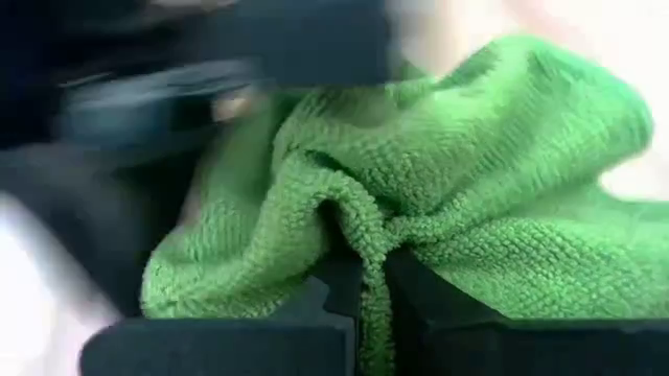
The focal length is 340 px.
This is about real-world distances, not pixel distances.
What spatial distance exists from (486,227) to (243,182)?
2.87 inches

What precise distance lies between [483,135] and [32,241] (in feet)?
0.621

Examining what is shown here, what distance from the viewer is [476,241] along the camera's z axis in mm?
95

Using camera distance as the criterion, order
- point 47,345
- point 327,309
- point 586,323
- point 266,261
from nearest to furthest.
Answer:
point 586,323, point 327,309, point 266,261, point 47,345

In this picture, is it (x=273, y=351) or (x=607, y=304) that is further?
(x=607, y=304)

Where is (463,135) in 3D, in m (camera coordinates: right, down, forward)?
(0.035, -0.016, 0.093)

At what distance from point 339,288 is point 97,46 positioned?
8.3 cm

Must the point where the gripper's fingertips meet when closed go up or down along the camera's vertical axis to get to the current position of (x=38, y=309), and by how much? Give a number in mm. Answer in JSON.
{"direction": "down", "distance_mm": 28}

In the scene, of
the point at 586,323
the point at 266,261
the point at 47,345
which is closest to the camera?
the point at 586,323

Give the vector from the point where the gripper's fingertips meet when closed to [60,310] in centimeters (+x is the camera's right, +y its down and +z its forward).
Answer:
(-11.8, 2.7, 2.1)

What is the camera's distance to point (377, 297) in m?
0.082

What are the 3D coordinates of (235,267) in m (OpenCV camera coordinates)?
(-0.027, 0.021, 0.091)

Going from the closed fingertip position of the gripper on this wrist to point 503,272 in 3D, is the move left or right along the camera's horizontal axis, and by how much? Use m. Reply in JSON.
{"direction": "right", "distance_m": 0.037}

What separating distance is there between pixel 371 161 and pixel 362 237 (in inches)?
0.79

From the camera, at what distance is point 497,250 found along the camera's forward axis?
0.095 metres

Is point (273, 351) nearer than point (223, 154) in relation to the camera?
Yes

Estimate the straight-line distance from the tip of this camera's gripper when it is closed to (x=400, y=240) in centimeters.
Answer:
1.9

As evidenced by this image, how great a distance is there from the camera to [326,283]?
0.071 meters

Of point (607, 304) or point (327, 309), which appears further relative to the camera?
point (607, 304)

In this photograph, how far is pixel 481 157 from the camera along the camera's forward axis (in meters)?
0.097

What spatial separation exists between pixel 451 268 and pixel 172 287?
0.077 metres

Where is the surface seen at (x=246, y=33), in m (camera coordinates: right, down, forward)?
(-0.021, -0.036, 0.076)

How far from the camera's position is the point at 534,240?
0.094 meters

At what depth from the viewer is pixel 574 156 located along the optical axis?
0.102 meters

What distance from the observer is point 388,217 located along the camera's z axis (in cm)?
9.6

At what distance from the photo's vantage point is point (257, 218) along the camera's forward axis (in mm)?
99
